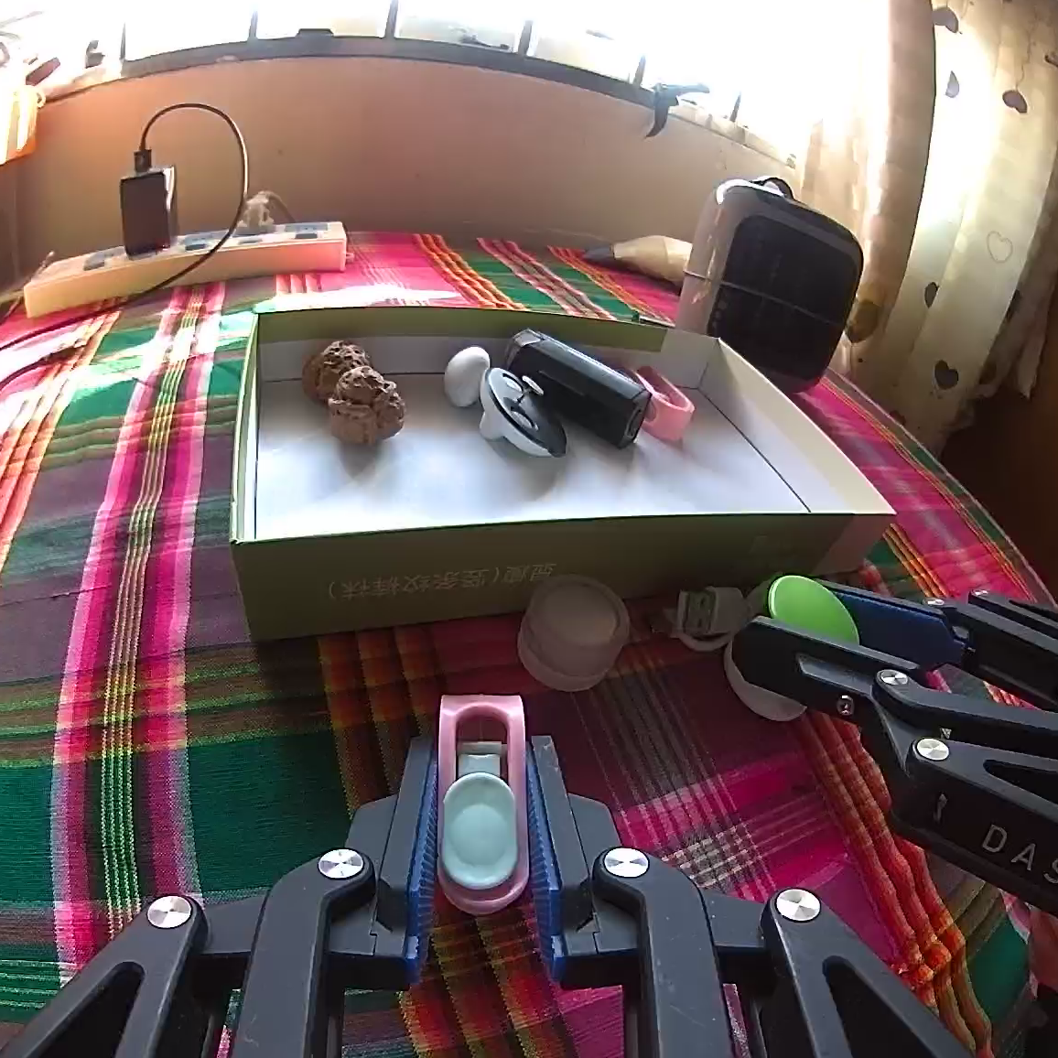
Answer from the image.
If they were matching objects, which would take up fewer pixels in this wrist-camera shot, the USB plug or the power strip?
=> the power strip
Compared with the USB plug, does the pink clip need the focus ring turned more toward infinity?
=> yes
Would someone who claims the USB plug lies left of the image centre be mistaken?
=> yes
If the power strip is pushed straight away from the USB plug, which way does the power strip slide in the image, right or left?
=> left
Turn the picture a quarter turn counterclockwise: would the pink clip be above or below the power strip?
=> above
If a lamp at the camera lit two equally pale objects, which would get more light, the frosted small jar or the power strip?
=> the frosted small jar
